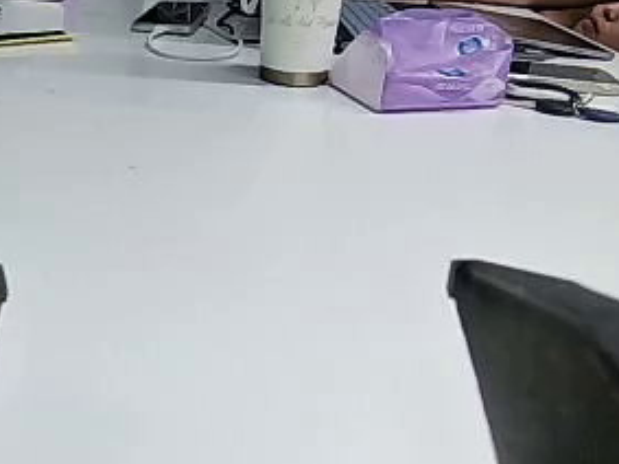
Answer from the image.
### Find which of the spot at column 239, row 322 and the purple pack at column 429, row 60 lies farther from the camera.
The purple pack at column 429, row 60

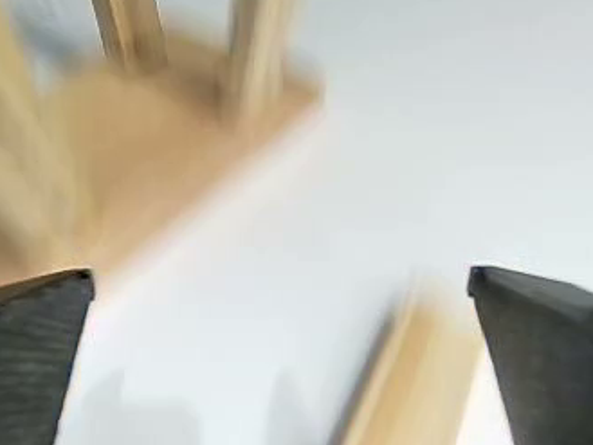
### Find which of the spot at column 49, row 411 and the spot at column 119, row 11 lies farther from the camera.
The spot at column 119, row 11

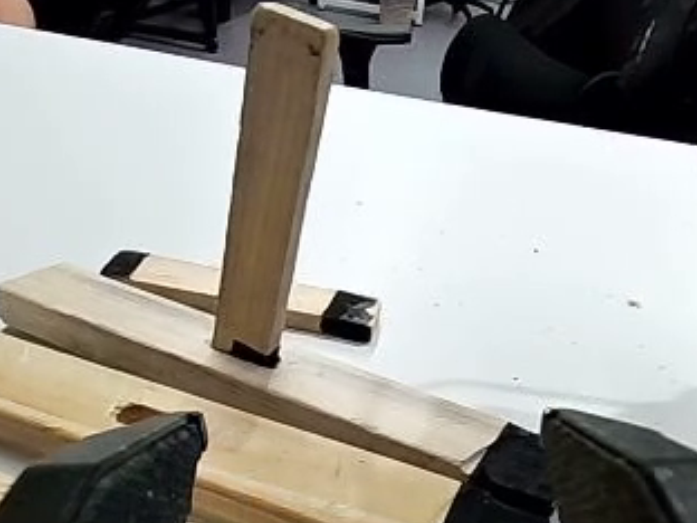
### Find which of the spot at column 398, row 405 and the spot at column 414, row 253 lies farther from the camera.
The spot at column 414, row 253

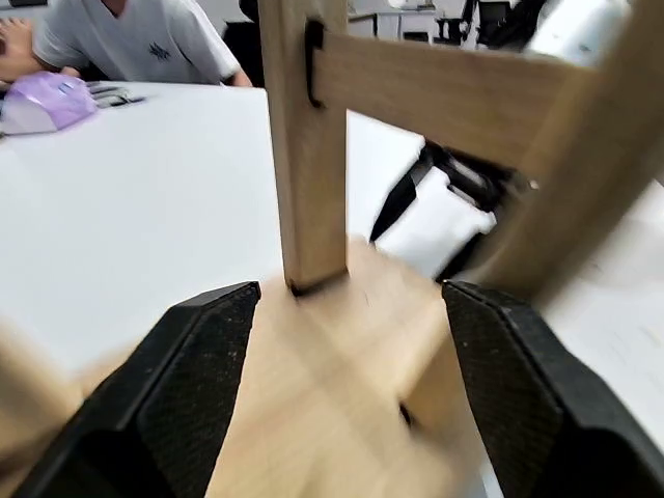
### Find which of the spot at column 285, row 165 and the spot at column 439, row 481 lies farther from the camera.
The spot at column 285, row 165

